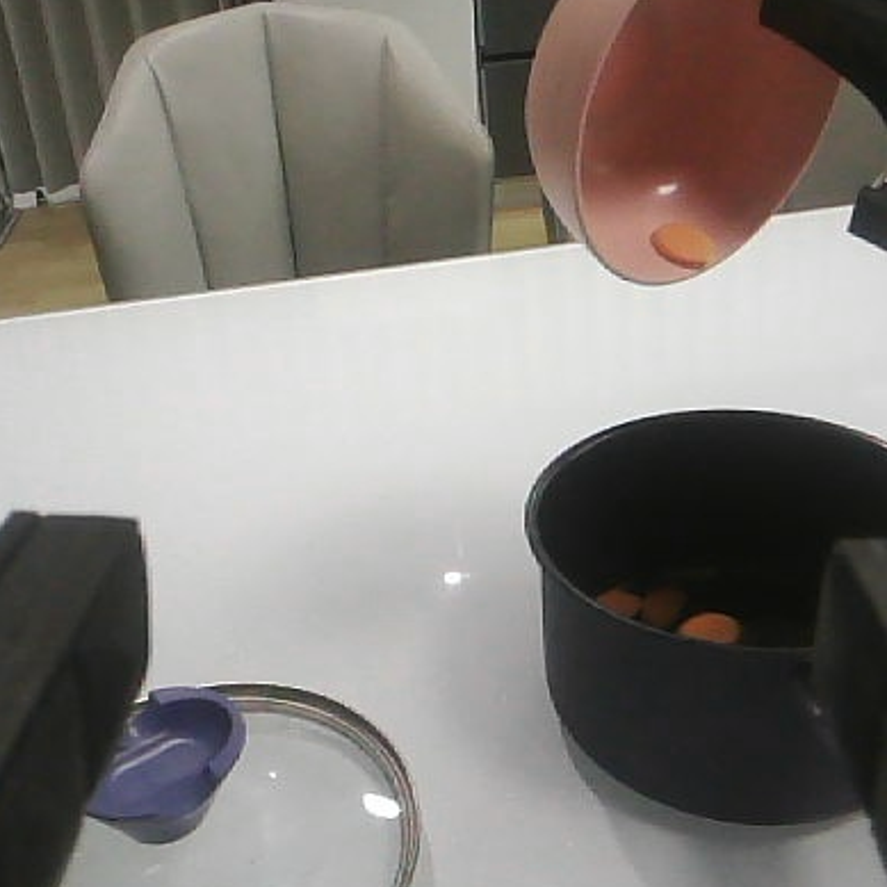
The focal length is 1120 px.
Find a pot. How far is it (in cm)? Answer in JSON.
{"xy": [671, 710], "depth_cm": 38.8}
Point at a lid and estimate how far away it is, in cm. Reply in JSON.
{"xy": [286, 847], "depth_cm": 41.4}
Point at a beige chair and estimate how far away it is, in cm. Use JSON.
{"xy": [272, 142], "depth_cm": 142.0}
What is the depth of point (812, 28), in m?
0.385
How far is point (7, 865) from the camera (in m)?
0.082
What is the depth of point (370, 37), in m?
1.410
